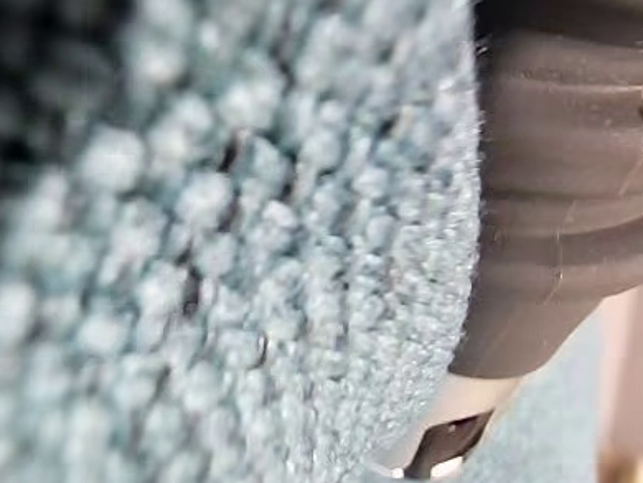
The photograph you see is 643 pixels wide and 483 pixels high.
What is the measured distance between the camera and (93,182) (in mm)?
35

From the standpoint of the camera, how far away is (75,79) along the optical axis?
3.3 centimetres

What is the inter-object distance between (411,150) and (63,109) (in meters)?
0.04

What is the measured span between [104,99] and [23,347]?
18 mm

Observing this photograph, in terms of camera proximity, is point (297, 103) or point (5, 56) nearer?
point (5, 56)

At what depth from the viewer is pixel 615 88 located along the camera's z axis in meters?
0.08

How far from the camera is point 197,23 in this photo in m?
0.04

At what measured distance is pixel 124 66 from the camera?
3.5cm

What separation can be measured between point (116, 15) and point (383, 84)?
30 millimetres

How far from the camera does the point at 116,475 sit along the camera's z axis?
0.04 meters

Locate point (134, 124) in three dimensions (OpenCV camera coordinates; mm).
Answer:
(-14, -8, 36)

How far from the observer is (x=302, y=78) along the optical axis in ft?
0.20

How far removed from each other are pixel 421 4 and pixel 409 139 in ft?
0.07

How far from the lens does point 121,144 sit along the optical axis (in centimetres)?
3.6

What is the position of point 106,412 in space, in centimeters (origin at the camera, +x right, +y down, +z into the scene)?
(-1.6, 1.3, 3.8)

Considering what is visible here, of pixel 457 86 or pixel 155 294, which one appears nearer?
pixel 155 294

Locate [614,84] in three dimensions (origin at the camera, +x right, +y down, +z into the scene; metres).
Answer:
(0.040, -0.022, 0.078)

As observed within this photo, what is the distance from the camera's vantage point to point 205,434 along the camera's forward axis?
0.151 ft

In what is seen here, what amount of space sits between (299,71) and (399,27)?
0.02 meters
